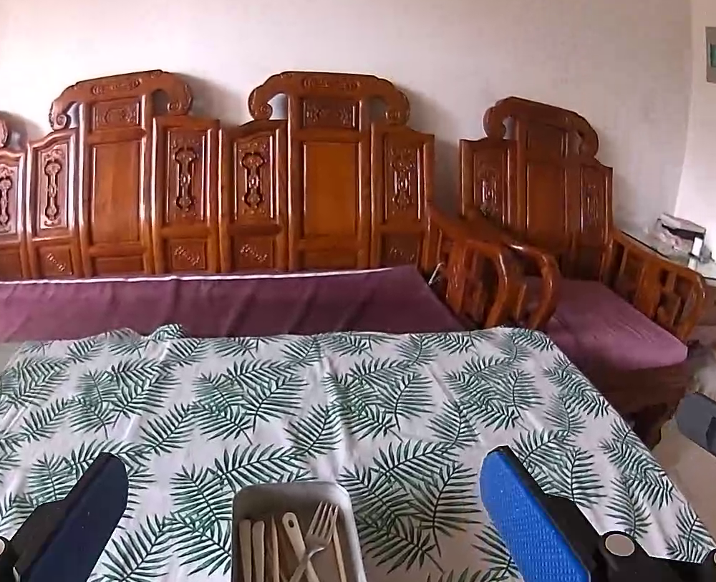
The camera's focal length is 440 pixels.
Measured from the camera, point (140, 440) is 51.3 cm away.
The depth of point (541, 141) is 147.3 cm.
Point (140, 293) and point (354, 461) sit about 90.7 cm from each other.
